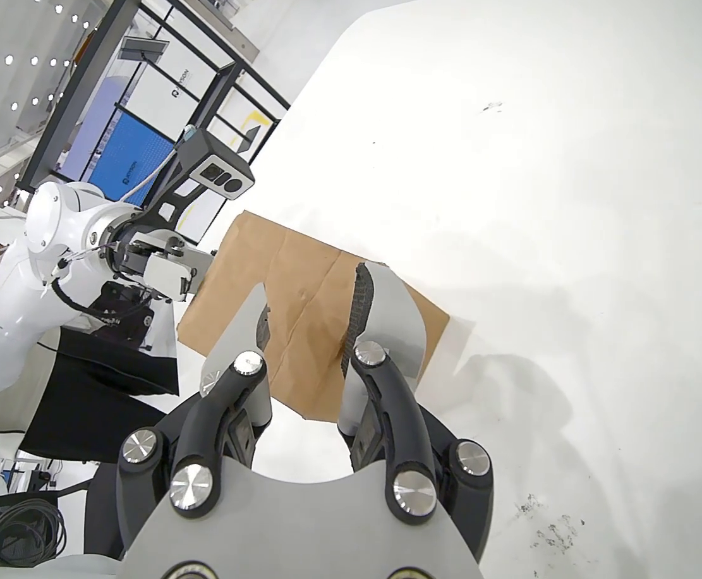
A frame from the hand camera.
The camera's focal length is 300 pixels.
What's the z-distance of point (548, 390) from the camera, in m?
~0.150 meters

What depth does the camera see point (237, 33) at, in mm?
~3113 millimeters

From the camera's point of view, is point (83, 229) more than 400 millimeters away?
No

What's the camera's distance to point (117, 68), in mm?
~3055 millimeters

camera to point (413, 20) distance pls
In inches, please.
~13.7 inches

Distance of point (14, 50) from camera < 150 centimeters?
No

